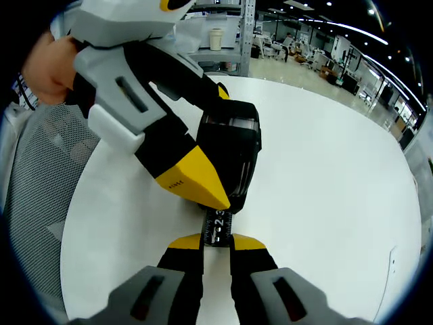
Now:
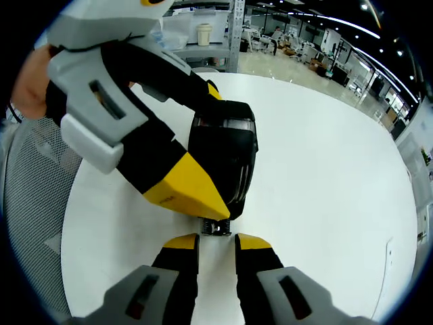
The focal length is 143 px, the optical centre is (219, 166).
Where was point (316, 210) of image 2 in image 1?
[320, 212]
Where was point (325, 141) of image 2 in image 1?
[332, 146]
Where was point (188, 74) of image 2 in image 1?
[200, 76]
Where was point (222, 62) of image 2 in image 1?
[234, 68]
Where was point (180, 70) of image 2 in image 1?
[194, 72]
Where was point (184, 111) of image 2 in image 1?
[195, 112]
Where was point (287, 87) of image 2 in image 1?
[297, 92]
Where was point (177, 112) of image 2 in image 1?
[188, 112]
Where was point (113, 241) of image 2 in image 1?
[116, 231]
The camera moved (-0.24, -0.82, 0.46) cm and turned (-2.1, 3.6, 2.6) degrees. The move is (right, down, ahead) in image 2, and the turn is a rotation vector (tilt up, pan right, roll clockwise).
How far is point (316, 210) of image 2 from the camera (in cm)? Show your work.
Match in image 1: (320, 212)
Lens distortion: too large to triangulate
Depth by eye ≈ 13.6 cm
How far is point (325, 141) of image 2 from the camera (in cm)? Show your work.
Match in image 1: (332, 146)
Lens distortion: too large to triangulate
Depth by eye ≈ 19.7 cm
